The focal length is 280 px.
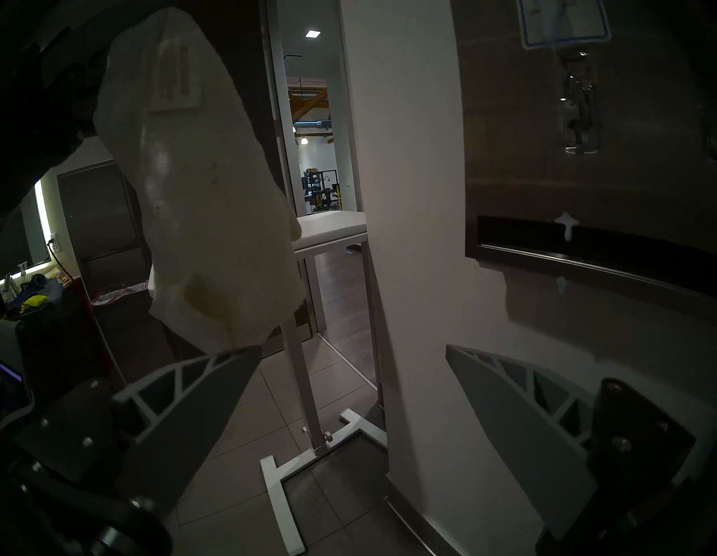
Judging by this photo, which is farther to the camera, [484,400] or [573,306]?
[573,306]

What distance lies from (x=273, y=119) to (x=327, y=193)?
3.27m

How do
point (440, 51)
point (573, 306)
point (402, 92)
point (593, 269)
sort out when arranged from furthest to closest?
1. point (402, 92)
2. point (440, 51)
3. point (573, 306)
4. point (593, 269)

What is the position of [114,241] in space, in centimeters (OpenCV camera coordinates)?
(-146.3, -20.7, 146.7)

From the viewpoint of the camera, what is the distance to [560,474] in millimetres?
49

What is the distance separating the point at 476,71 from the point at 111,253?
2037 millimetres

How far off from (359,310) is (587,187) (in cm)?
237.7

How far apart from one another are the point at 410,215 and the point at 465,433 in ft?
1.41

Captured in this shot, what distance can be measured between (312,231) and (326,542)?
1.06 metres

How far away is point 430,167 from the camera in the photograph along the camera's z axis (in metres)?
0.41

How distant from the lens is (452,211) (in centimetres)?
40.1

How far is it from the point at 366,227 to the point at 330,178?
4.56m

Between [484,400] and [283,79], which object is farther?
[283,79]

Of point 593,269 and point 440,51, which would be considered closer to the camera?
point 593,269

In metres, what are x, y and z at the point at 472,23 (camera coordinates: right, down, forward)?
(0.122, -0.259, 0.229)

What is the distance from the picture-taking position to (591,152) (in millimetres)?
186

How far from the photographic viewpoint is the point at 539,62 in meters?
0.19

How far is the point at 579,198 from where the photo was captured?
20.7 cm

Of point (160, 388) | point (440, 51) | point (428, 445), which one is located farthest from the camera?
point (428, 445)

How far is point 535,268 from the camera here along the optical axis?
0.852 feet

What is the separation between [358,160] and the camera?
56.9 centimetres

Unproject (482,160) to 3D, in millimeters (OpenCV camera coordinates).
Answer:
(138, -123, 277)

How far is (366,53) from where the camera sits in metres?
0.46
